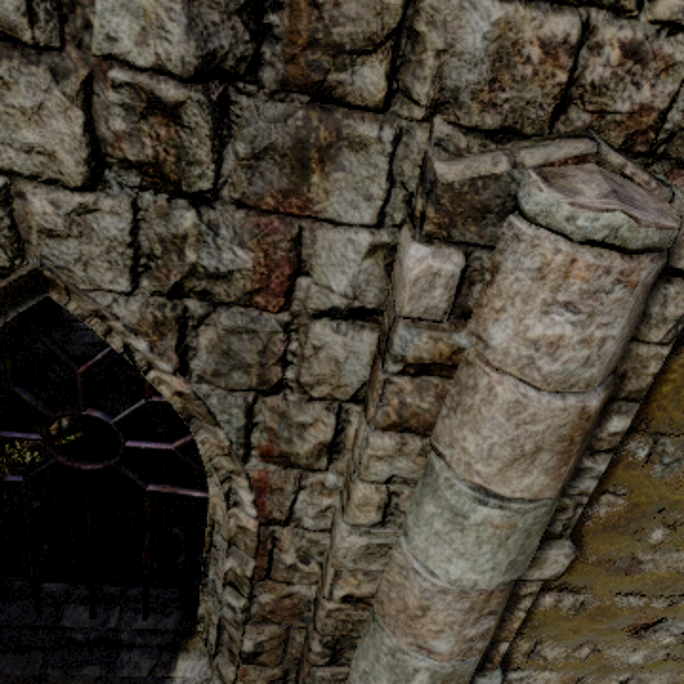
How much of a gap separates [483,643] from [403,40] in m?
3.05

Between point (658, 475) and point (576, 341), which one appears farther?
point (658, 475)

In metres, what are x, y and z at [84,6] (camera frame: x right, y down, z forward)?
(-0.86, -1.13, 2.02)

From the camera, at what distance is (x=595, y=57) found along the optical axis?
2.21 m

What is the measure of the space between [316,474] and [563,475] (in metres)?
1.29

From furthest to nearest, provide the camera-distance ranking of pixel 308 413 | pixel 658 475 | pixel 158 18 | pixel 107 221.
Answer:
pixel 658 475 → pixel 308 413 → pixel 107 221 → pixel 158 18

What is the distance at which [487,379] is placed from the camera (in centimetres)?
251

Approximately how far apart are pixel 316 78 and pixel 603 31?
1063 mm

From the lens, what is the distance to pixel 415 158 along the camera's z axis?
7.82 feet

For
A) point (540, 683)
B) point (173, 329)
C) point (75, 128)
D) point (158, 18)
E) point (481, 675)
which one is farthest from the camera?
point (540, 683)

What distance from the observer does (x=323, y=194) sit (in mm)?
2443

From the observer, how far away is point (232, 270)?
2.61 m

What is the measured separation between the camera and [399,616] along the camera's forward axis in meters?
3.36

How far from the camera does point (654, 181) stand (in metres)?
2.28

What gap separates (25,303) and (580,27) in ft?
8.25

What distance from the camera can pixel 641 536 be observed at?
3.82 metres

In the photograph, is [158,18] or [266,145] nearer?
[158,18]

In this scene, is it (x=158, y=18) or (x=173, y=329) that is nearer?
(x=158, y=18)

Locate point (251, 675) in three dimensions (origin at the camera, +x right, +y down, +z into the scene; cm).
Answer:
(-63, 233, 439)

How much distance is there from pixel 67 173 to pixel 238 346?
1.01 meters

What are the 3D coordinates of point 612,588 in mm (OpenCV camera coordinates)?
(1815, 1637, 4104)

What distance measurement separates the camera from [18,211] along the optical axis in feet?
7.88

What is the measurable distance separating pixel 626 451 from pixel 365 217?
6.81ft
